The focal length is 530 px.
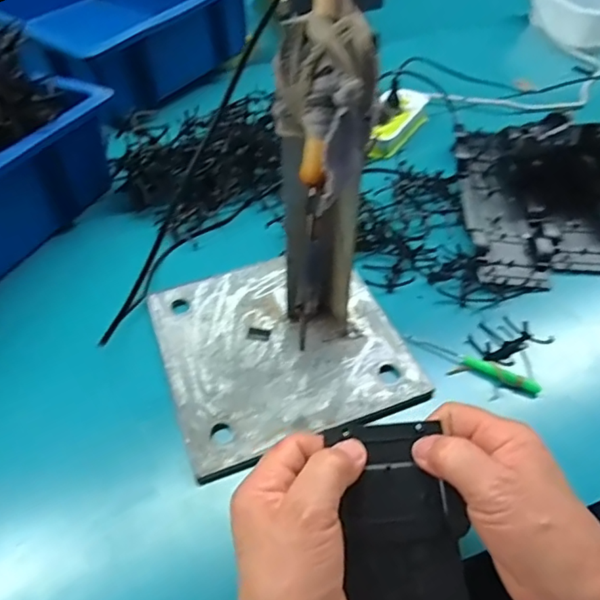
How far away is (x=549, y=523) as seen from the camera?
0.254m

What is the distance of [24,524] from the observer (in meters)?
0.376

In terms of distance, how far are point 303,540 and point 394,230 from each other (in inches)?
14.12

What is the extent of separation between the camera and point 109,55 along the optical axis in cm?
65.2

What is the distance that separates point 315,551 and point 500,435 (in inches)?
4.74

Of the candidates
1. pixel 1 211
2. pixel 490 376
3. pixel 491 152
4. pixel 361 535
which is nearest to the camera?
pixel 361 535

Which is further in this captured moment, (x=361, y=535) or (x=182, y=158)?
(x=182, y=158)

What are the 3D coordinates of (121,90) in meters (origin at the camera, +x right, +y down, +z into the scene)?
(-0.234, -0.275, 0.687)

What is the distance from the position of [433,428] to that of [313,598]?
118mm

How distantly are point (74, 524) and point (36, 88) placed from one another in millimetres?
448

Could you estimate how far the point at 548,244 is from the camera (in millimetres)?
518

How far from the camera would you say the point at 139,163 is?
581mm

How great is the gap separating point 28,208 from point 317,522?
16.20 inches

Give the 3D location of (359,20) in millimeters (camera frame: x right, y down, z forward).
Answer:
(33, -155, 287)

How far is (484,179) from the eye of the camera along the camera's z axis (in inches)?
23.25

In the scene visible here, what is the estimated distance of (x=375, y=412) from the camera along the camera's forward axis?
41.4 centimetres

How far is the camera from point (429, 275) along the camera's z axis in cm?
51.1

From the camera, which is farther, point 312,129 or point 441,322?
point 441,322

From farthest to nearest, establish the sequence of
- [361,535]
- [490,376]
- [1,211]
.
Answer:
[1,211], [490,376], [361,535]

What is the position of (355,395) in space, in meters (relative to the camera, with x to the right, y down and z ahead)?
(0.044, 0.076, 0.417)

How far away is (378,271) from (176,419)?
235mm

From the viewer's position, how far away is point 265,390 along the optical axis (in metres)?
0.427

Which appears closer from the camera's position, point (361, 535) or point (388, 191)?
point (361, 535)
